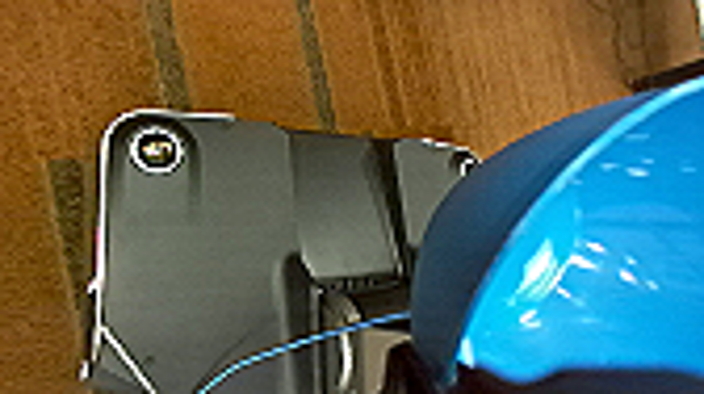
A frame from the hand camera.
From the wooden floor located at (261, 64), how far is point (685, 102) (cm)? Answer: roughly 85.1 centimetres
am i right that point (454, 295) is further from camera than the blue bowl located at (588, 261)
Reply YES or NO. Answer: NO
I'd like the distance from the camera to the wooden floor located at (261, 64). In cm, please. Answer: roughly 86.5 centimetres
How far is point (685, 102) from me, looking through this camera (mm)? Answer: roughly 120 millimetres
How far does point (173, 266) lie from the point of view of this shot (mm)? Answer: roughly 437 millimetres
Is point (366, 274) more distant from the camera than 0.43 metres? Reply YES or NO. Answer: YES
